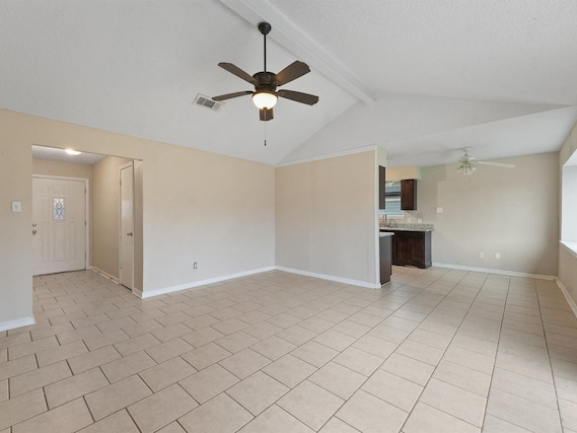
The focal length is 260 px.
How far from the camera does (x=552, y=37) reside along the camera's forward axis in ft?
6.45

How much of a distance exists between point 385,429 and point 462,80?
333 cm

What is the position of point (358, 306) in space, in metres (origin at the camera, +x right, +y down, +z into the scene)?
(0.95, 1.23, 3.60)

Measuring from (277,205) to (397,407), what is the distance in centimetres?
464

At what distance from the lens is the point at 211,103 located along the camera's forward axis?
3.58 m

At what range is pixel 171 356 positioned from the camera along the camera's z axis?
7.58 ft

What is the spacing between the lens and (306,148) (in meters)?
5.29

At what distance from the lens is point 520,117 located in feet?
10.2

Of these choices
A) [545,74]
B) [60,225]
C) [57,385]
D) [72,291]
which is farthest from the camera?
[60,225]

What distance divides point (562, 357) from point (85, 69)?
17.2 feet

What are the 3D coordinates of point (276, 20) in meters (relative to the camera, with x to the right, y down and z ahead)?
(-0.11, -1.78, 2.38)

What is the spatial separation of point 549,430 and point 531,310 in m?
2.51

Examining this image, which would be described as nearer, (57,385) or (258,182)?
(57,385)

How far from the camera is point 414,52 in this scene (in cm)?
255

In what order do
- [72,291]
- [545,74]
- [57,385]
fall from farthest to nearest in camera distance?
[72,291], [545,74], [57,385]

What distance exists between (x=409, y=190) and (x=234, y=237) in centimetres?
434

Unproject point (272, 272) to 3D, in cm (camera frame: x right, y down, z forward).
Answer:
(-36, 122, 572)

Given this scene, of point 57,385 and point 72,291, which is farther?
point 72,291

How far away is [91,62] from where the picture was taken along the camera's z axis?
258 cm

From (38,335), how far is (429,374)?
3.80 metres

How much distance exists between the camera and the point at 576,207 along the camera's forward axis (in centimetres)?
447

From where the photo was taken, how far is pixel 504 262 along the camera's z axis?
5.45m

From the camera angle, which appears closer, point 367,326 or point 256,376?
point 256,376
